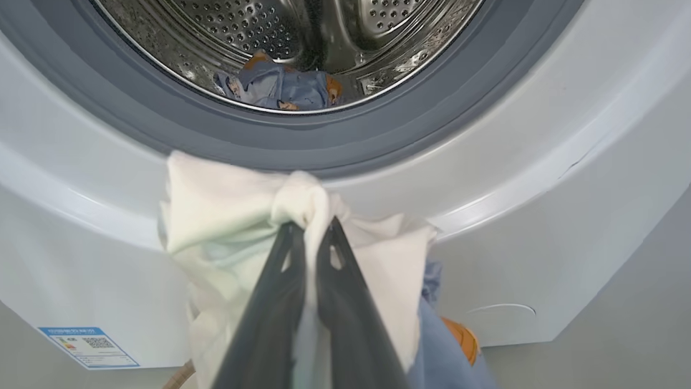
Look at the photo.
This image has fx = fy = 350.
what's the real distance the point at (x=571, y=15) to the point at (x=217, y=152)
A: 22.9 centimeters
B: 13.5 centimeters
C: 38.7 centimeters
A
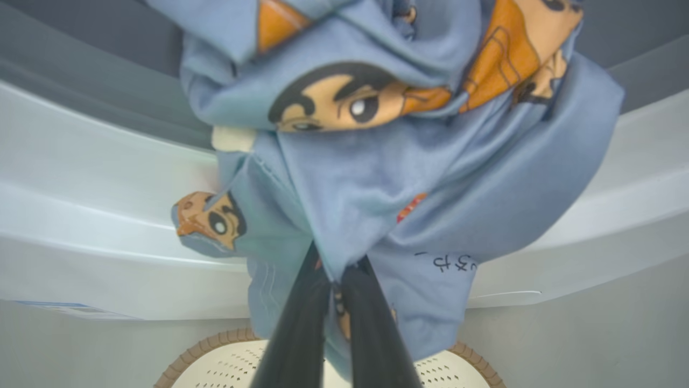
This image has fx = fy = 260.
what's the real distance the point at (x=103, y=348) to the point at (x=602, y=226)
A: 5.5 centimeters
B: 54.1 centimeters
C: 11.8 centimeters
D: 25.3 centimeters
B
